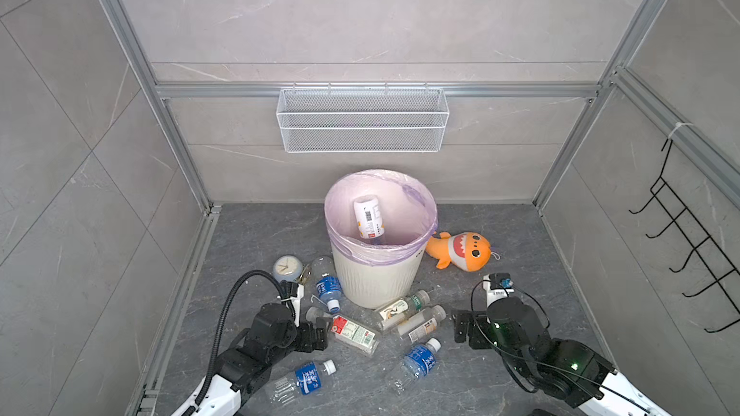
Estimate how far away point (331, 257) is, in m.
0.904
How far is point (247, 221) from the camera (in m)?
1.174
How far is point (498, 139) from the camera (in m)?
1.065
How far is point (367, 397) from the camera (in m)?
0.830
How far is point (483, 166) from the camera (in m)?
1.147
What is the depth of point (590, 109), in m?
0.968
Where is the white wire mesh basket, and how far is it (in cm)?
(306, 127), 101.3 cm
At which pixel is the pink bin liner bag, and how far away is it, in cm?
(409, 210), 90.2 cm
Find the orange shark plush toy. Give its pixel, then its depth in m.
(469, 251), 0.993 m
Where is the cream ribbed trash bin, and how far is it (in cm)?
(382, 286), 86.1 cm
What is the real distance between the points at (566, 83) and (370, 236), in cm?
66.2
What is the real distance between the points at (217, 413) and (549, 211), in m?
1.189
